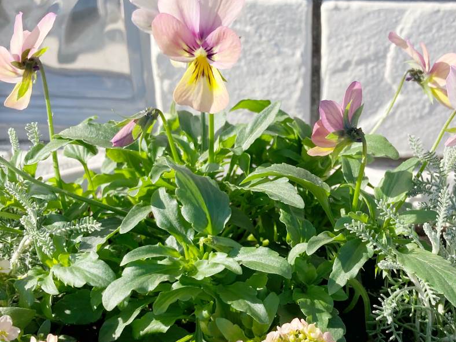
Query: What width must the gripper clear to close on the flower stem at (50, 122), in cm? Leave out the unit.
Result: 0.2
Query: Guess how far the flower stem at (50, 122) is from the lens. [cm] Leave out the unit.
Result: 41.4
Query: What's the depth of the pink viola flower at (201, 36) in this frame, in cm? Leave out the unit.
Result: 37.2
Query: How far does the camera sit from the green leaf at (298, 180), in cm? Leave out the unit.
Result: 39.5
